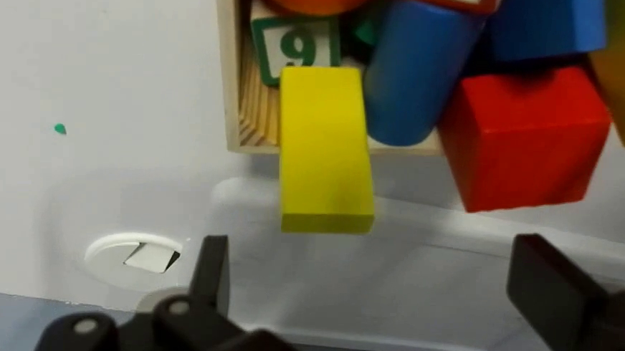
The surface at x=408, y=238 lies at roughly 34 cm from the camera.
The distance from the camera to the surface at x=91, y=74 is 24 cm.
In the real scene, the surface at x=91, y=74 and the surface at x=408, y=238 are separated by 21 cm, point to point.
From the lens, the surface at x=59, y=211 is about 32 cm away.
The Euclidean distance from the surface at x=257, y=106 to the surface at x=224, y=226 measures 15 cm.
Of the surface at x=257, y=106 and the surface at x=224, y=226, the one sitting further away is the surface at x=224, y=226.
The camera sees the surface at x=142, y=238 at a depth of 34 cm.
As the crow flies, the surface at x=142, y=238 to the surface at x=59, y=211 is 5 cm.
